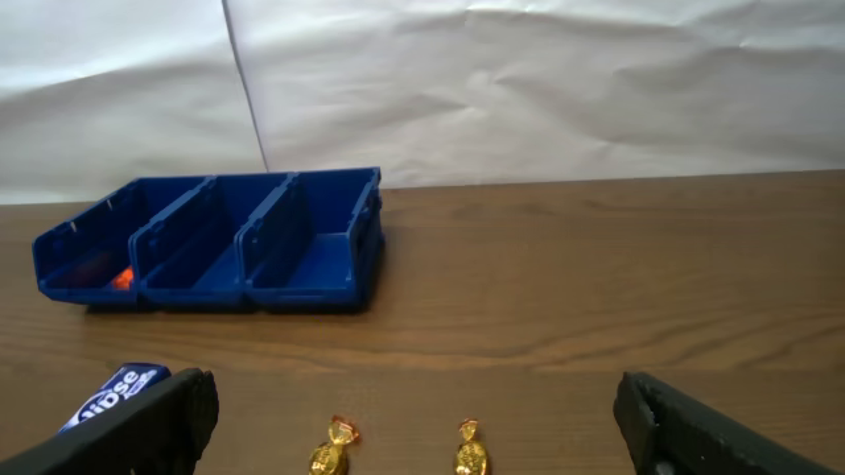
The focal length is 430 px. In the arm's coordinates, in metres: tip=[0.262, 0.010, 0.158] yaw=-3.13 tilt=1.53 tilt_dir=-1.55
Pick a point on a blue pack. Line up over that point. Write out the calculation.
Blue pack: at (112, 391)
Spot straight below the gripper: below the image
Gap right in the image ≈ -0.229 m
Gap up in the image ≈ 0.128 m
Image right, in the arm's axes = (cos(yaw), sin(yaw)) = (cos(-3.13), sin(-3.13)) = (-1.000, -0.012)
Image up, in the arm's axes = (-sin(yaw), cos(yaw)) = (0.012, -1.000)
Move = gap right * image right + gap up * image up = -0.229 * (-1.000, -0.012) + 0.128 * (0.012, -1.000) = (0.231, -0.125) m
New position = tip + move = (0.262, 0.010) + (0.231, -0.125) = (0.493, -0.115) m
Length of the move = sqrt(0.231^2 + (-0.125)^2) = 0.263 m
Lined up to begin with (within 0.02 m)? 0.263 >= 0.02, so no
